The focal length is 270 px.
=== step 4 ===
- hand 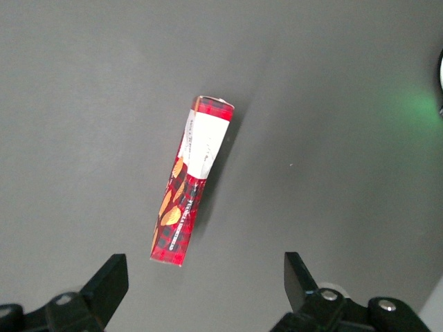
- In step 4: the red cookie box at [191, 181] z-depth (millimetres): 316
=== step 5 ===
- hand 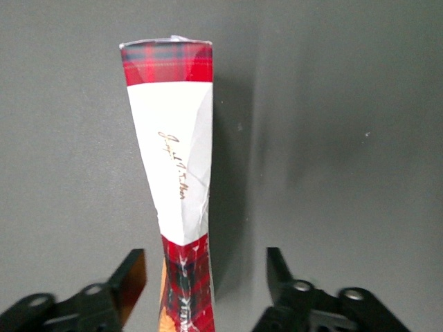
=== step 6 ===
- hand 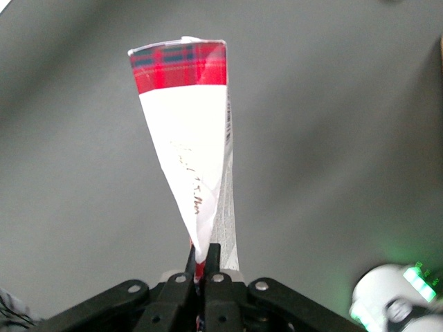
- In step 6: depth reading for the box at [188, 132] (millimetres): 123
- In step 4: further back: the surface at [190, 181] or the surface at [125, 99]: surface at [125, 99]
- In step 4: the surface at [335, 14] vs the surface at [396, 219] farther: surface at [396, 219]
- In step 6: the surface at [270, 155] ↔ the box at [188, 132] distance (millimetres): 473
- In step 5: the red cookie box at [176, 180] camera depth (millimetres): 124
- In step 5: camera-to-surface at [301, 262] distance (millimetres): 264
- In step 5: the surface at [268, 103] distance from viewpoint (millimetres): 231
